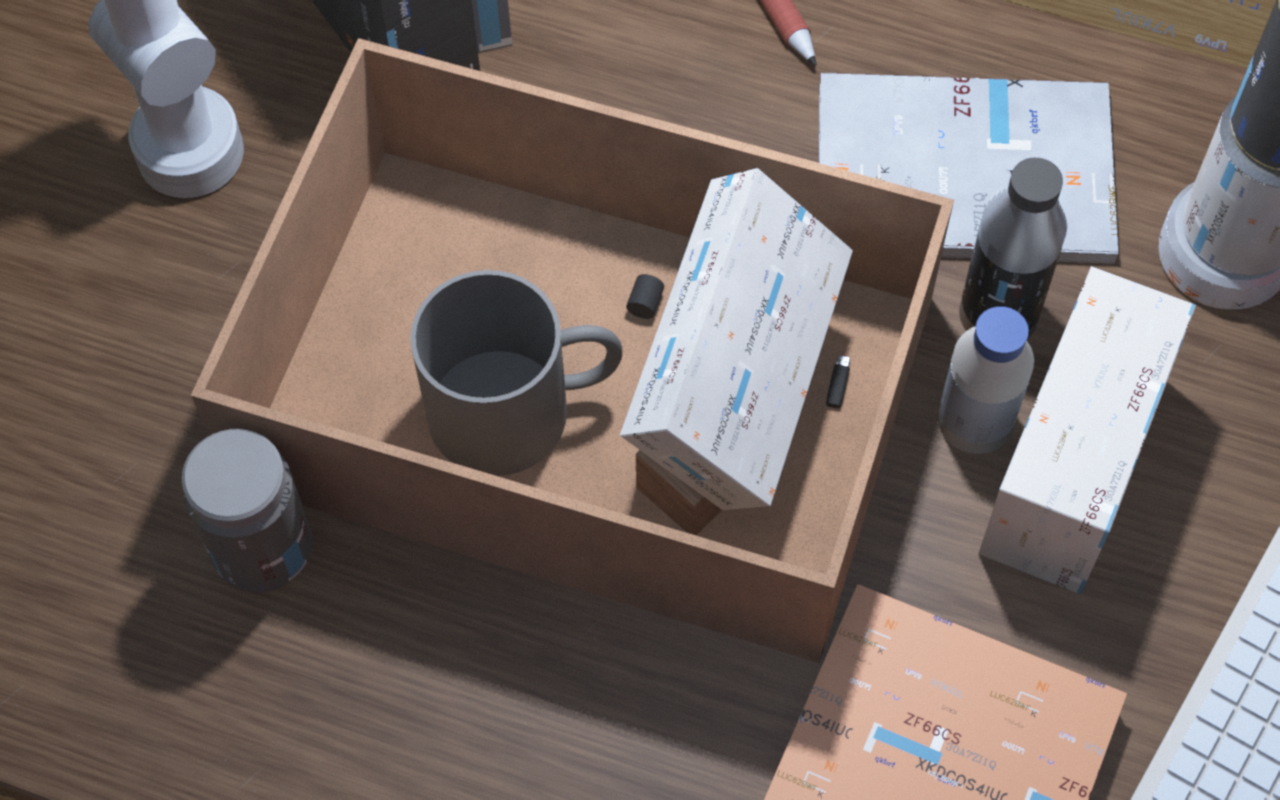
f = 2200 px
breadth of the box located at (738,342) - 0.10 meters
point-to-point distance the bottle located at (1017,245)–the cap located at (645,296) - 0.24 meters
depth to the box located at (738,342) - 1.27 meters
length estimate for the box located at (738,342) - 0.18 meters
